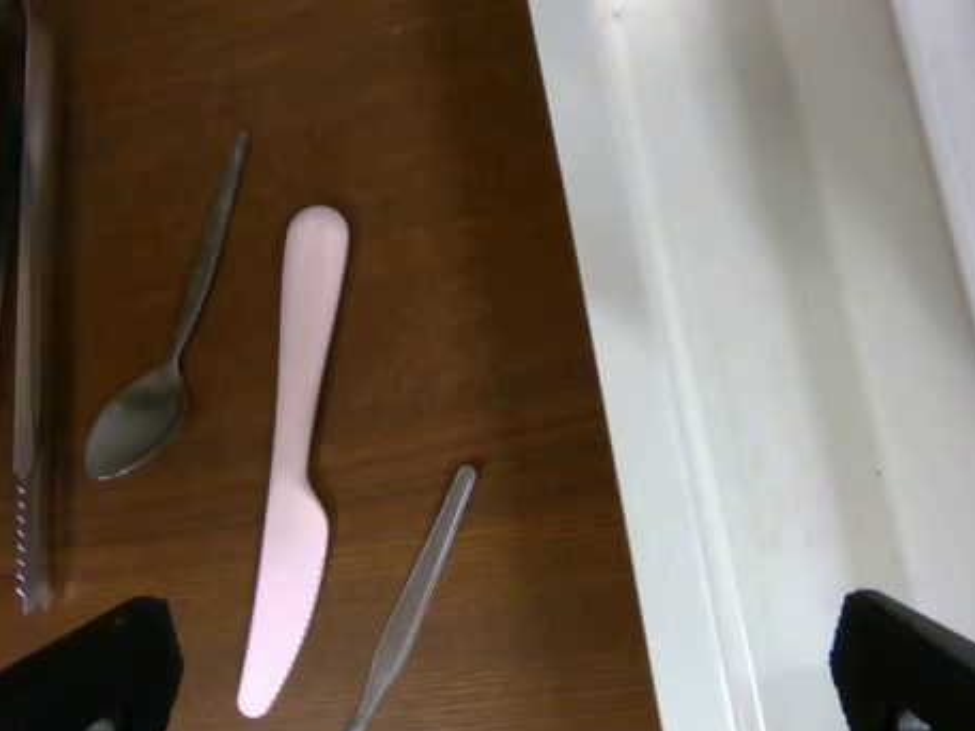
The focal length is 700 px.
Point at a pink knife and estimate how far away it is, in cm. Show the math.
Location: (317, 236)
Edges: (274, 700), (325, 209)
Apparent span = √((325 − 274)² + (700 − 209)²) = 494 px
Physical span ≈ 17.1 cm
Depth = focal length × physical span ÷ apparent span = 700 × 17.1 ÷ 494 = 24.2 cm
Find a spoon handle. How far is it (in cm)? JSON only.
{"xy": [221, 210], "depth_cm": 25.8}
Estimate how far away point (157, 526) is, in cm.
24.9
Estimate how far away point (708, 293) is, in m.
0.22
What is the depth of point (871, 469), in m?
0.21
